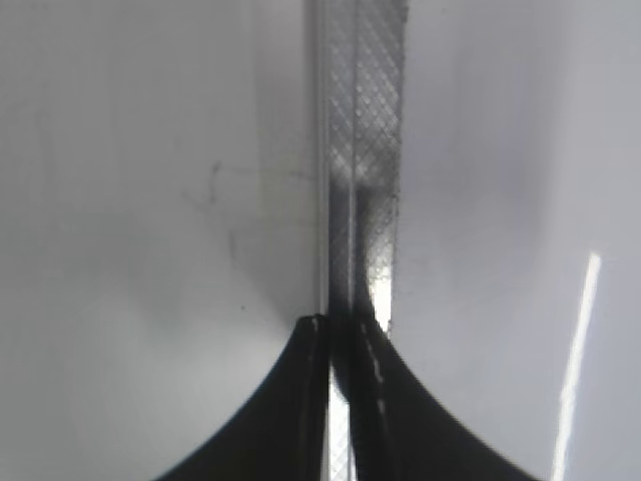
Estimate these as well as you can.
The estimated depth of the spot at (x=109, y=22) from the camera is 0.10 m.
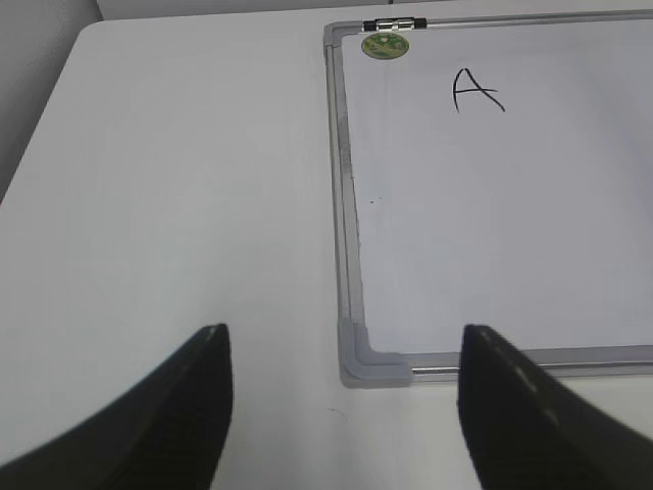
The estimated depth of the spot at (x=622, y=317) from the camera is 0.37 m.
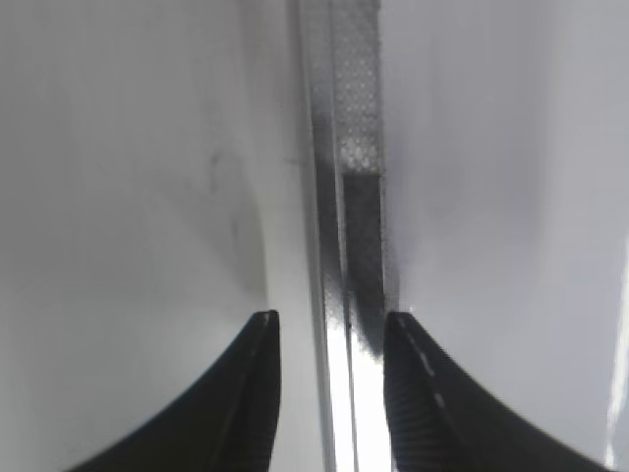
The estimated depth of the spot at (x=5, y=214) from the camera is 0.12 m.
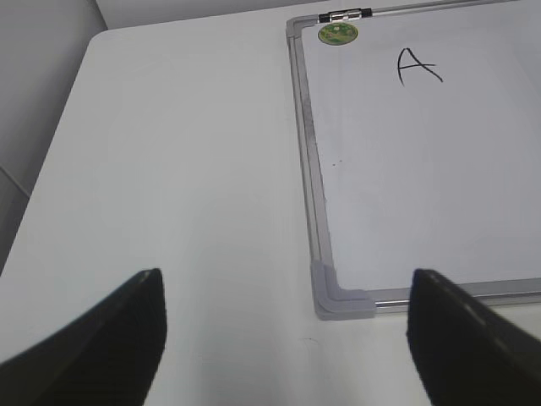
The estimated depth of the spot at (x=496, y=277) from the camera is 0.35 m.
